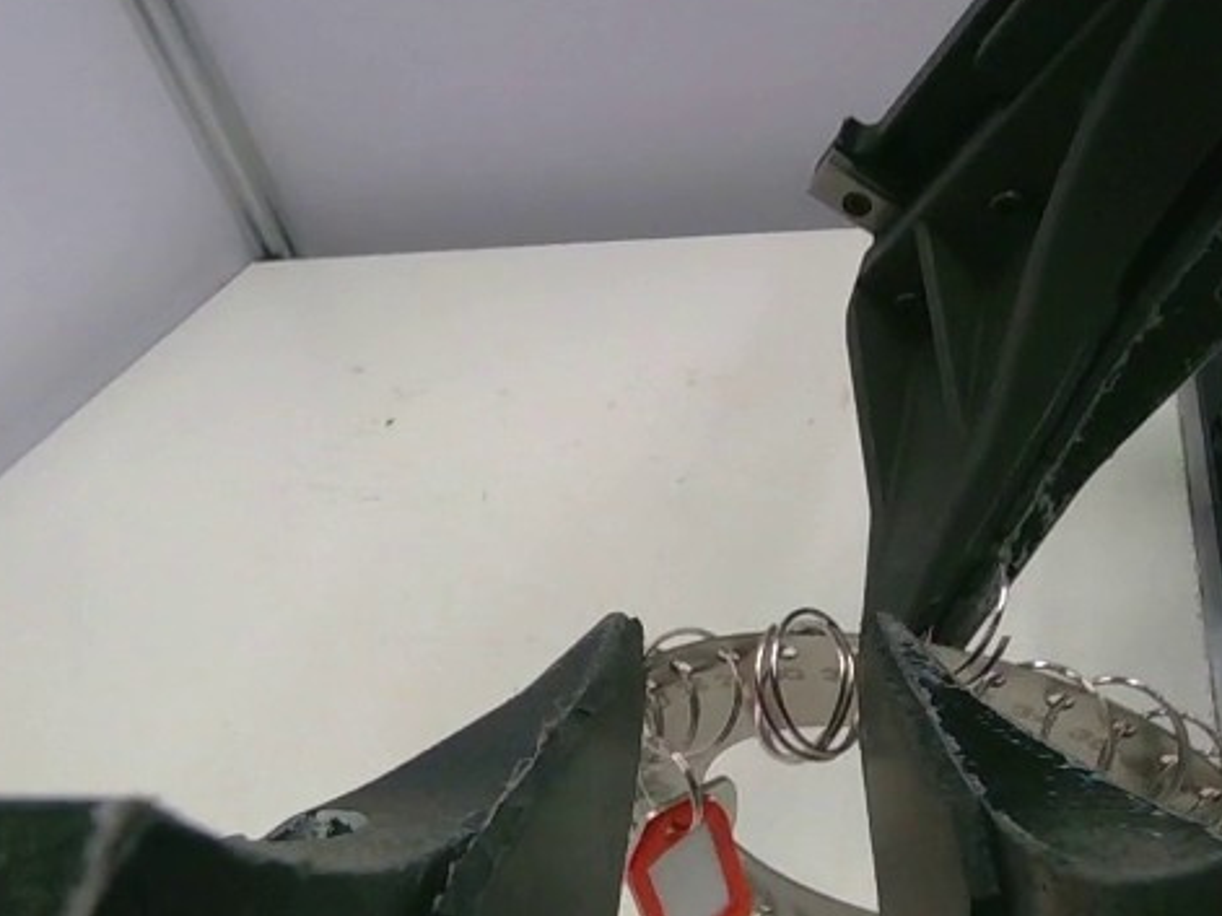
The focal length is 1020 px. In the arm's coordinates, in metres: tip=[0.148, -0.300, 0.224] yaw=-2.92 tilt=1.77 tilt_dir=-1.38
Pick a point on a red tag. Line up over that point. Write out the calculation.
Red tag: at (686, 878)
Spot straight below the gripper: (780, 737)
Error right in the picture: about -0.021 m
Error up in the picture: about -0.008 m
Picture right, in the arm's axes = (cos(yaw), sin(yaw)) = (cos(-2.92), sin(-2.92)) = (-0.976, -0.220)
Picture up, in the arm's axes = (-sin(yaw), cos(yaw)) = (0.220, -0.976)
Move = error right * picture right + error up * picture up = -0.021 * (-0.976, -0.220) + (-0.008) * (0.220, -0.976) = (0.019, 0.012) m
Target = tip + move = (0.148, -0.300) + (0.019, 0.012) = (0.167, -0.288) m
Length of the move = sqrt(0.019^2 + 0.012^2) = 0.022 m
Lined up already (within 0.02 m)? 0.022 >= 0.02, so no
